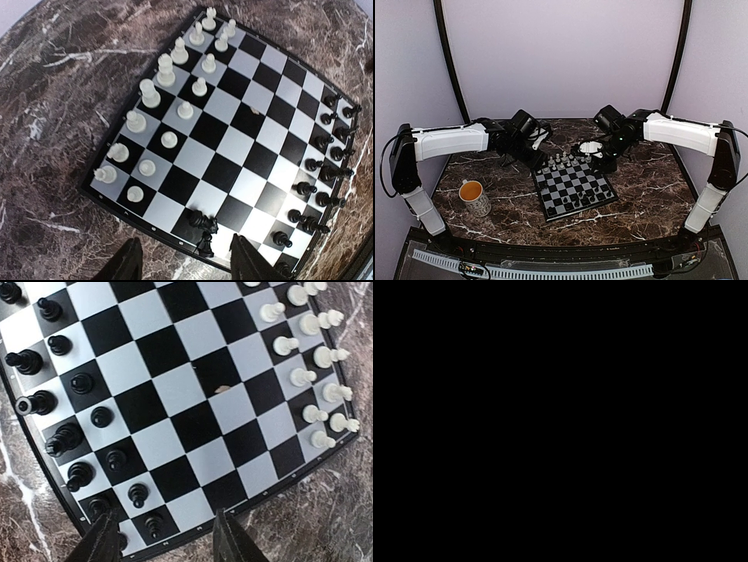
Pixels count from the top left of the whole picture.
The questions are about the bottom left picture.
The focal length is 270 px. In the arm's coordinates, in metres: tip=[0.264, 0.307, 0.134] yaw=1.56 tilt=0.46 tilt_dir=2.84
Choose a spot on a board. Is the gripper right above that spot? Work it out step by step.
Board: pixel (173, 360)
Going straight down, the gripper lands at: (148, 459)
Error right in the image ≈ 0.019 m
Error up in the image ≈ 0.075 m
Image right, in the arm's axes = (cos(yaw), sin(yaw)) = (cos(1.56), sin(1.56)) = (0.011, 1.000)
Image up, in the arm's axes = (-sin(yaw), cos(yaw)) = (-1.000, 0.011)
Move = error right * image right + error up * image up = 0.019 * (0.011, 1.000) + 0.075 * (-1.000, 0.011) = (-0.075, 0.020) m
New position = tip + move = (0.264, 0.307) + (-0.075, 0.020) = (0.189, 0.327) m
Distance to move = sqrt((-0.075)^2 + 0.020^2) = 0.078 m
Lined up (within 0.02 m)? 0.078 >= 0.02, so no
